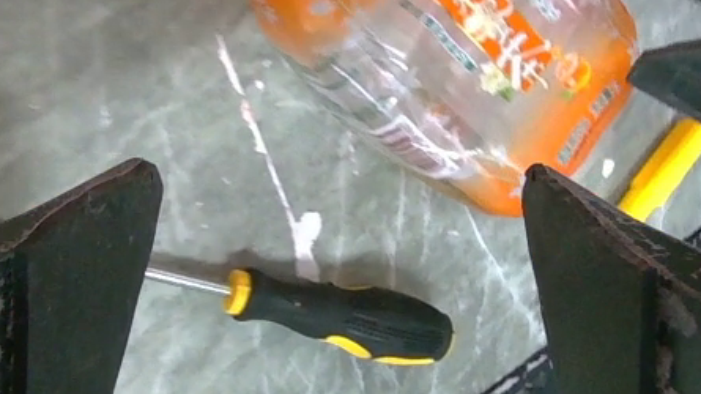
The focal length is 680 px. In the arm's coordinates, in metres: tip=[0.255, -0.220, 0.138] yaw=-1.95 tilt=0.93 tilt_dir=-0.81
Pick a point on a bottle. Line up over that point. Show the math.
Bottle: pixel (440, 11)
Spot straight below the gripper: (191, 121)
Offset right in the picture ≈ 0.067 m
Offset up in the picture ≈ 0.041 m
Picture right, in the arm's axes = (cos(yaw), sin(yaw)) = (cos(-1.95), sin(-1.95)) = (-0.370, -0.929)
Picture up, in the arm's axes = (-sin(yaw), cos(yaw)) = (0.929, -0.370)
Move = offset right × picture right + offset up × picture up = 0.067 × (-0.370, -0.929) + 0.041 × (0.929, -0.370) = (0.013, -0.077) m
Goal = tip + move = (0.255, -0.220) + (0.013, -0.077) = (0.268, -0.297) m
Length of the move = √(0.013² + (-0.077)²) = 0.078 m
Lined up before the move (within 0.02 m)? 0.078 ≥ 0.02, so no
